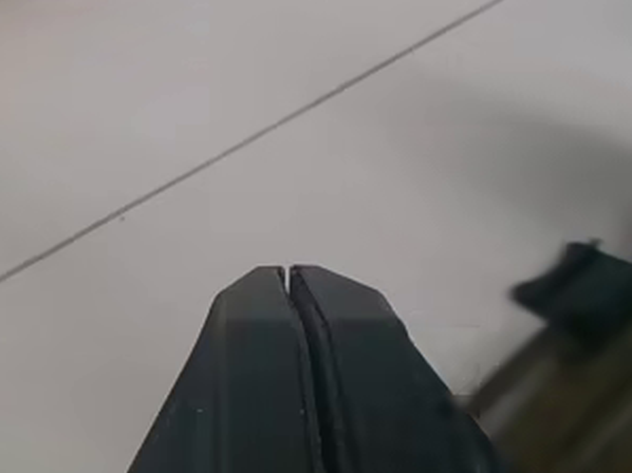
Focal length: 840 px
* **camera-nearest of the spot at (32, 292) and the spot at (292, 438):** spot at (292, 438)
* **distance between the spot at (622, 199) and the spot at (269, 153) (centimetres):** 11.3
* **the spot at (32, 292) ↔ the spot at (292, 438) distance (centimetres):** 18.5
